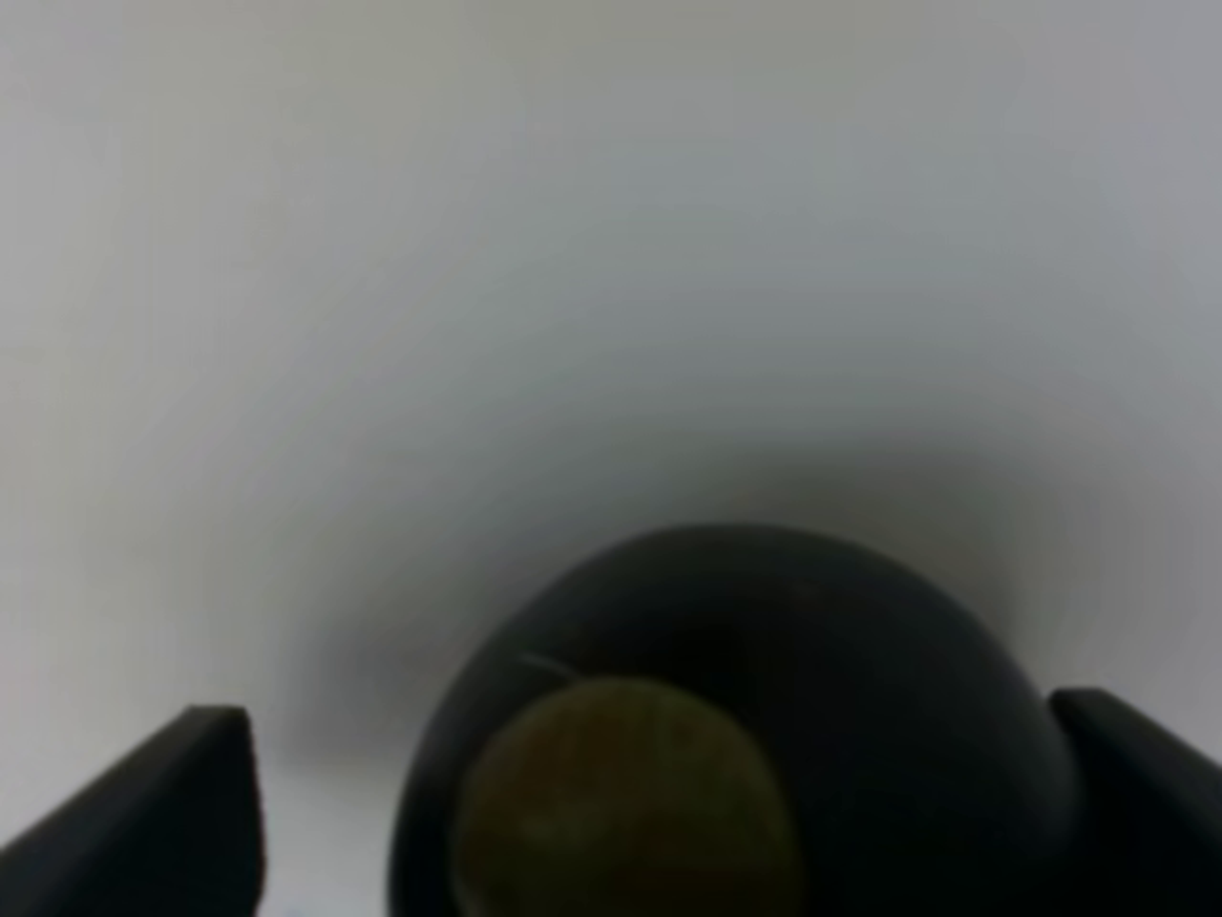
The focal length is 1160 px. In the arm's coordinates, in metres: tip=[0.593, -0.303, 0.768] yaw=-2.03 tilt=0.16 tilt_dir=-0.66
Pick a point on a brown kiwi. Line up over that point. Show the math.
Brown kiwi: at (669, 820)
Spot straight below the gripper: (639, 752)
Offset right in the image ~ 0.000 m
Offset up in the image ~ 0.007 m (measured parallel to the ground, though from here the point appears below the landing spot)
Image right, in the arm's axes = (cos(yaw), sin(yaw)) = (cos(-2.03), sin(-2.03)) = (-0.443, -0.896)
Image up, in the arm's axes = (-sin(yaw), cos(yaw)) = (0.896, -0.443)
Move = offset right * image right + offset up * image up = 0.000 * (-0.443, -0.896) + 0.007 * (0.896, -0.443) = (0.006, -0.003) m
Target = tip + move = (0.593, -0.303) + (0.006, -0.003) = (0.599, -0.306) m
Length of the move = sqrt(0.006**2 + (-0.003)**2) = 0.007 m
Lined up before the move (within 0.02 m)? 0.007 < 0.02, so yes
